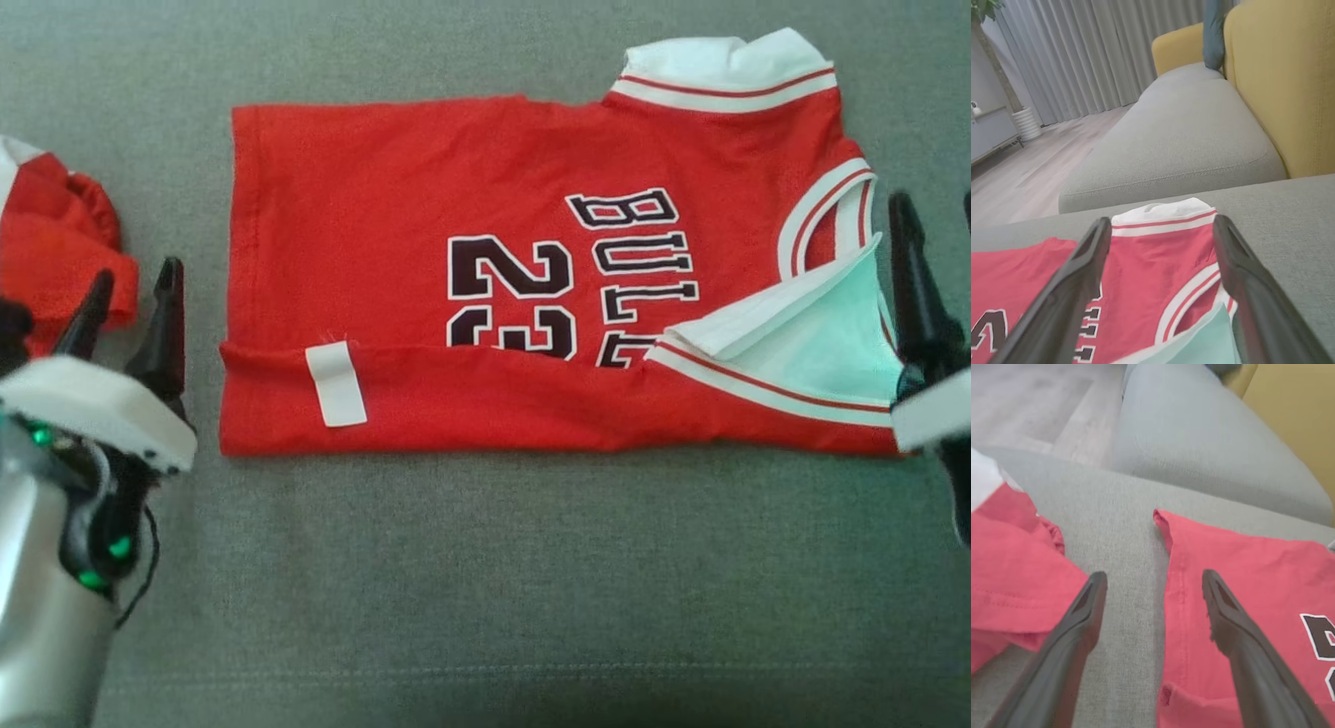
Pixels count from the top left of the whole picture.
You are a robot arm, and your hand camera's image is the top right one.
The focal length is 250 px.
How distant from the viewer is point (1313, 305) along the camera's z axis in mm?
181

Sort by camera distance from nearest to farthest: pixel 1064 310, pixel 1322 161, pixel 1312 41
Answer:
pixel 1064 310, pixel 1312 41, pixel 1322 161

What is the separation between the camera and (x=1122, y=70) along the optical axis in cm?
364.3

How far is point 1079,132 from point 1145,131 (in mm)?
2398

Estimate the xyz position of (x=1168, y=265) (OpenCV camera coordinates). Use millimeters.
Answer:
(15, 81, 240)

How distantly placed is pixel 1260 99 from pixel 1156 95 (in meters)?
0.742

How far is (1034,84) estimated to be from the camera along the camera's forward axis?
12.820ft

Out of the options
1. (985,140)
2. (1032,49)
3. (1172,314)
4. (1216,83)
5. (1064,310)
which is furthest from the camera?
(1032,49)

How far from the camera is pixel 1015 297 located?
0.899 feet

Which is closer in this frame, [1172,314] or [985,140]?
[1172,314]

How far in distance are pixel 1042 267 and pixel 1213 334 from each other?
220mm

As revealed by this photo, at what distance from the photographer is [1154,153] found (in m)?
0.640

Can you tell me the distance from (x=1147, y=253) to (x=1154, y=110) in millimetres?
877

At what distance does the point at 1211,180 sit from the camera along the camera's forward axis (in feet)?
1.777

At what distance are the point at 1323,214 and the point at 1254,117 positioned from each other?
576 millimetres

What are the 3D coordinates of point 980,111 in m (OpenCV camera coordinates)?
(-1.995, -0.820, 3.024)

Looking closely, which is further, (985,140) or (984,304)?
(985,140)

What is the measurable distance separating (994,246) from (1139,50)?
3595 mm

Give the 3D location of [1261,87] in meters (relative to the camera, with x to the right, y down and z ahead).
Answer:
(0.302, -0.263, 0.720)

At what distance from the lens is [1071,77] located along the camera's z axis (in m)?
3.780

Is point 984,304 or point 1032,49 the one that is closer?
point 984,304

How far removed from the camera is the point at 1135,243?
27.4cm

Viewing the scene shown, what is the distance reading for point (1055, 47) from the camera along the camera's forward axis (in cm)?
362.8
